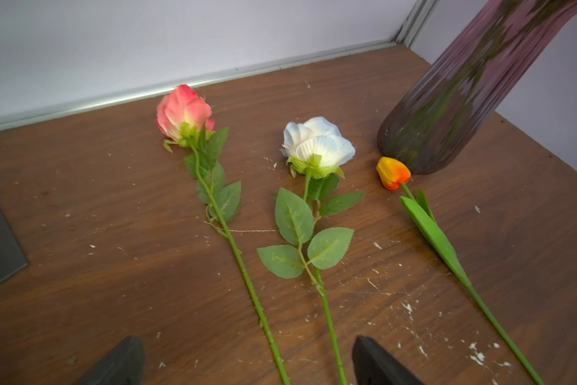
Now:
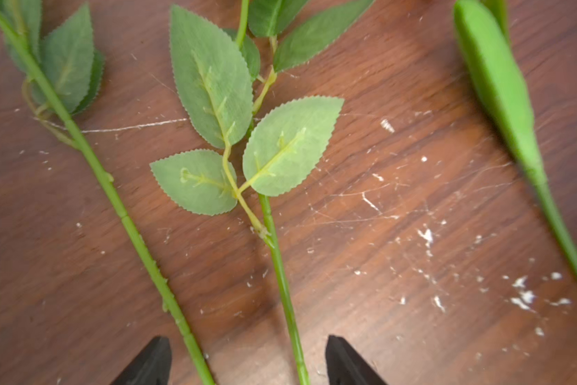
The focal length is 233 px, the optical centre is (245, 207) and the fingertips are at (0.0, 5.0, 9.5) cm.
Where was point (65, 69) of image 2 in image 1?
[225, 203]
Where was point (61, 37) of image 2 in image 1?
[225, 191]
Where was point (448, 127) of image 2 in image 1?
[411, 250]
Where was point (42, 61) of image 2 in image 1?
[216, 199]
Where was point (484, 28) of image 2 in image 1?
[415, 208]
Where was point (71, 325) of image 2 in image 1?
[208, 328]
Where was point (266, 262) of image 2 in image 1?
[316, 308]
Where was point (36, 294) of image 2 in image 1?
[192, 307]
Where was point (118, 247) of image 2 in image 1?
[237, 288]
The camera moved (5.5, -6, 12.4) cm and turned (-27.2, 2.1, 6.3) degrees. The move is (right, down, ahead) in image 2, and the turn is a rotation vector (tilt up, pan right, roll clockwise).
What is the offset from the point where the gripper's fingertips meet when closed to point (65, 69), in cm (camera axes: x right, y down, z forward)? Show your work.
In image 1: (225, 203)
Lens distortion: small
Corrected for the turn = (225, 203) rotated by (27.2, -2.1, -6.3) degrees = (206, 85)
Parallax in x = 206 - 65 = 141 px
Pixels from centre = 206 - 245 = -39 px
Depth = (focal length * move right - pixels from centre * move ahead) / parallax = (233 * 5.5 - (-39) * 12.4) / 141 = (1281.5 - (-483.6)) / 141 = 1765.1 / 141 = 12.5 cm
Right of the camera ≈ -9.6 cm
Down from the camera ≈ -7.0 cm
From the fingertips = (right, down, depth) - fingertips = (-9.6, -7.0, 12.5) - (0.0, 5.0, 9.5) = (-9.6, -12.0, 3.0) cm
Between the fingers? no
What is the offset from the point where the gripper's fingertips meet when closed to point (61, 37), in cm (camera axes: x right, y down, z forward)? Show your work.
In image 1: (225, 191)
Lens distortion: small
Corrected for the turn = (225, 191) rotated by (27.2, -2.1, -6.3) degrees = (203, 70)
Parallax in x = 203 - 61 = 142 px
Pixels from centre = 203 - 245 = -42 px
Depth = (focal length * move right - pixels from centre * move ahead) / parallax = (233 * 5.5 - (-42) * 12.4) / 142 = (1281.5 - (-520.8)) / 142 = 1802.3 / 142 = 12.7 cm
Right of the camera ≈ -10.0 cm
Down from the camera ≈ -8.7 cm
From the fingertips = (right, down, depth) - fingertips = (-10.0, -8.7, 12.7) - (0.0, 5.0, 9.5) = (-10.0, -13.7, 3.2) cm
Between the fingers? no
